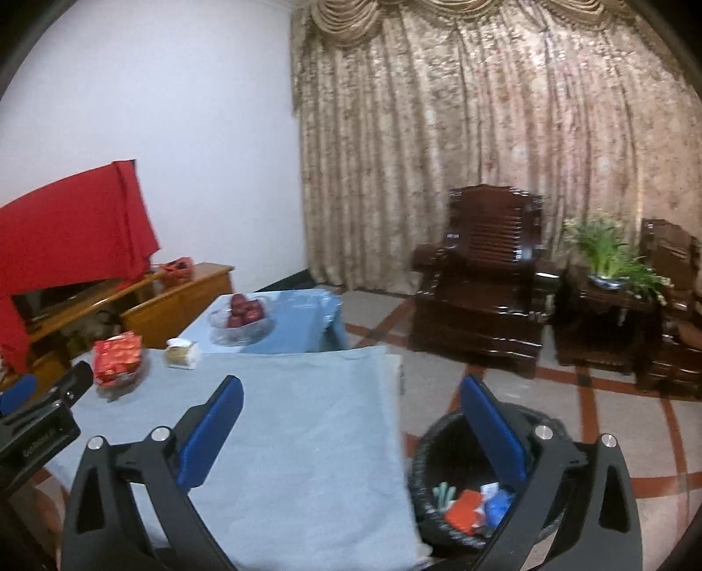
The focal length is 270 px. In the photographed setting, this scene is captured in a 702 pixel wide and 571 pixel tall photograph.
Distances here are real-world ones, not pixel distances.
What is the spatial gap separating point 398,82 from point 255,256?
206.4cm

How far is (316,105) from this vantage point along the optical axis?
88.76 inches

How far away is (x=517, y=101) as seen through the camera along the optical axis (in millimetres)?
1323

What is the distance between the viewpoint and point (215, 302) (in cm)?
128.6

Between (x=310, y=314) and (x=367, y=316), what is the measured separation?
43.08 inches

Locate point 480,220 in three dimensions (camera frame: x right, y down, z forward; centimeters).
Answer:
(92.9, -56.6, 172.4)

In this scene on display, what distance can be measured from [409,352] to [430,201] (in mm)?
1254

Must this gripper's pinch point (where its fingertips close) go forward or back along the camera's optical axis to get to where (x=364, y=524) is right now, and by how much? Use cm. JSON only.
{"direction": "forward", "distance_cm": 19.4}

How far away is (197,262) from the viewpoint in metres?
1.853

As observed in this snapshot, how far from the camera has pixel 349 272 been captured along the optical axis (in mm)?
2720

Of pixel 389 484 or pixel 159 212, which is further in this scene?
pixel 159 212

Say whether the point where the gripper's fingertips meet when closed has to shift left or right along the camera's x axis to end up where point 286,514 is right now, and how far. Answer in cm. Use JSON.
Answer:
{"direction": "left", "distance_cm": 11.2}

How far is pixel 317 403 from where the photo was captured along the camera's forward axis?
0.611 meters

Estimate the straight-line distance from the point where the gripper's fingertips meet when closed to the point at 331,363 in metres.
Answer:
0.628

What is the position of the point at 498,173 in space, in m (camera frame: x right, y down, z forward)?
(1.095, -0.934, 1.632)

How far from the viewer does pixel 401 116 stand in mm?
1909

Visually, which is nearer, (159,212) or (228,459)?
(228,459)

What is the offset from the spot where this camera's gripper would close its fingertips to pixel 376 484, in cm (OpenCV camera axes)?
(4.3, 28.9, 26.5)

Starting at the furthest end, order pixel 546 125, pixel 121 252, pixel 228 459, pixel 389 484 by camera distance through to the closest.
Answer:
pixel 546 125
pixel 121 252
pixel 228 459
pixel 389 484

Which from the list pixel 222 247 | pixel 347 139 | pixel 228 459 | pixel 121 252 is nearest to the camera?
pixel 228 459

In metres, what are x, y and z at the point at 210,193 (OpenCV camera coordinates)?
(-1.125, -0.849, 1.835)

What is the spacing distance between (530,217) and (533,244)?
0.611 feet

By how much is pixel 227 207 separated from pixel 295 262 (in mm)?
1012

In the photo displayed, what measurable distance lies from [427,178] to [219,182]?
1.711 m

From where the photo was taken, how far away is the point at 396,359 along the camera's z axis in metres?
0.788

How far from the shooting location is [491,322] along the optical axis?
1305 mm

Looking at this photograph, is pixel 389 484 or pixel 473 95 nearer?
pixel 389 484
